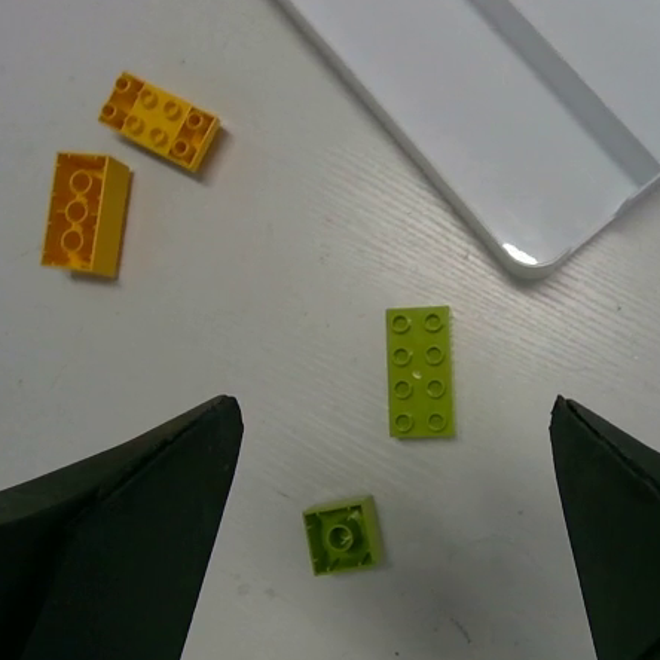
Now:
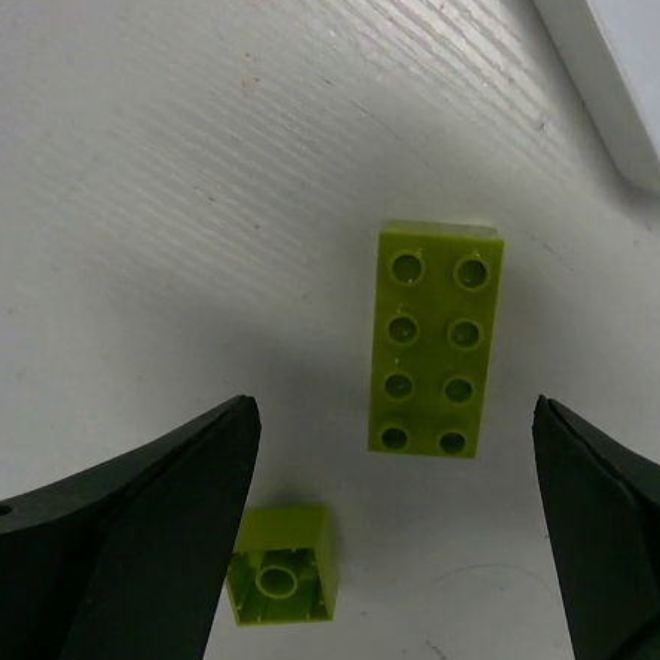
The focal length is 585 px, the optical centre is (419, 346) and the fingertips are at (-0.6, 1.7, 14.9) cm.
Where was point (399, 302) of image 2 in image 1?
[397, 340]
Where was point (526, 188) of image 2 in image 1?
[463, 286]
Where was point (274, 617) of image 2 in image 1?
[338, 566]
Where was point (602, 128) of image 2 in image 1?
[493, 250]
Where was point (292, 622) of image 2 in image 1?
[349, 569]
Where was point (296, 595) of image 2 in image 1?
[352, 547]
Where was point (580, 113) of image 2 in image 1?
[482, 246]
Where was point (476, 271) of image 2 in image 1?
[434, 319]
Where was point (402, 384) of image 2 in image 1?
[404, 387]
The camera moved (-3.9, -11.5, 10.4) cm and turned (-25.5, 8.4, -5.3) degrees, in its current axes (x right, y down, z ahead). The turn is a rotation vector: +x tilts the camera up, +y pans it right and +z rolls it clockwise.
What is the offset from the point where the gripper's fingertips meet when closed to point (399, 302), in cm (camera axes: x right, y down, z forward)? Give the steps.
Same point in image 1: (397, 340)
Lens distortion: small
Corrected for the turn = (397, 340) rotated by (25.5, -8.4, 5.3) degrees = (315, 50)
Parallax in y = 50 − 302 = -252 px
Pixels from centre = 50 − 346 = -296 px
Depth = (focal length × move down − pixels from centre × move ahead) ÷ parallax = (585 × (-11.5) − (-296) × 10.4) ÷ (-252) = (-6727.5 − (-3078.4)) ÷ (-252) = -3649.1 ÷ (-252) = 14.5 cm
Right of the camera = (x − centre x) × depth ÷ focal length = (399 − 419) × 14.5 ÷ 585 = -0.5 cm
Down from the camera = (y − centre y) × depth ÷ focal length = (302 − 346) × 14.5 ÷ 585 = -1.1 cm
Offset = (right, down, depth) − fingertips = (-0.5, -1.1, 14.5) − (-0.6, 1.7, 14.9) = (0.1, -2.8, -0.4) cm
Between the fingers? no
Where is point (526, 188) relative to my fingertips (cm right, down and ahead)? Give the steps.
Same point in image 1: (463, 286)
Lens distortion: small
Corrected for the turn = (463, 286) rotated by (25.5, -8.4, 5.3) degrees = (396, -9)
Parallax in y = -9 − 188 = -197 px
Pixels from centre = -9 − 346 = -355 px
Depth = (focal length × move down − pixels from centre × move ahead) ÷ parallax = (585 × (-11.5) − (-355) × 10.4) ÷ (-197) = (-6727.5 − (-3692)) ÷ (-197) = -3035.5 ÷ (-197) = 15.4 cm
Right of the camera = (x − centre x) × depth ÷ focal length = (526 − 419) × 15.4 ÷ 585 = 2.8 cm
Down from the camera = (y − centre y) × depth ÷ focal length = (188 − 346) × 15.4 ÷ 585 = -4.2 cm
Offset = (right, down, depth) − fingertips = (2.8, -4.2, 15.4) − (-0.6, 1.7, 14.9) = (3.4, -5.9, 0.5) cm
Between the fingers? no
